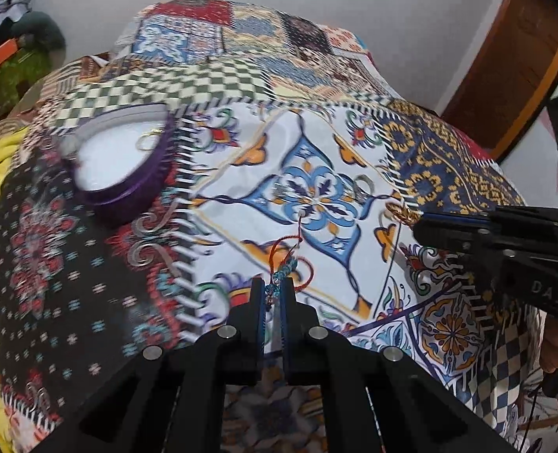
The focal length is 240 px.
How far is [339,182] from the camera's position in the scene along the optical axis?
20.0 cm

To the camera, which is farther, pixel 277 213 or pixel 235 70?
pixel 235 70

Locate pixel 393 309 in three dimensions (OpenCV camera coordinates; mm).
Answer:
(76, 55, 140)

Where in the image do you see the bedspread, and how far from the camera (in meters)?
(450, 161), 0.204 meters

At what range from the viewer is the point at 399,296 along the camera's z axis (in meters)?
0.147

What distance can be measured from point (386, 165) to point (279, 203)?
12.8 centimetres

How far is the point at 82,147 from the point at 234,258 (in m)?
0.148

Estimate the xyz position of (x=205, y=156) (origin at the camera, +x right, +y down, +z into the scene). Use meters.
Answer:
(-0.058, -0.056, 0.181)

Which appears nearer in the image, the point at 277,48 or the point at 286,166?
the point at 286,166

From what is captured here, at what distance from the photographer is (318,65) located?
19.54 inches

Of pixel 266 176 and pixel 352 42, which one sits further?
pixel 352 42

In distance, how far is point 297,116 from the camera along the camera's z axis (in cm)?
19.8

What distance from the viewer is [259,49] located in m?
0.418

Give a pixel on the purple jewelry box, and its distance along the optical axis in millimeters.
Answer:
(124, 169), 130 millimeters

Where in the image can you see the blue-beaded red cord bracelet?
[289,261]

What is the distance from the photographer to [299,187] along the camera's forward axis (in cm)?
18.7

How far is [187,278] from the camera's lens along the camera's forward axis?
4.88 inches

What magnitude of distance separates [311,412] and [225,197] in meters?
0.143

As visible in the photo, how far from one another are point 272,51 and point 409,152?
0.413 meters

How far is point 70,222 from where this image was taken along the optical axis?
0.126 meters
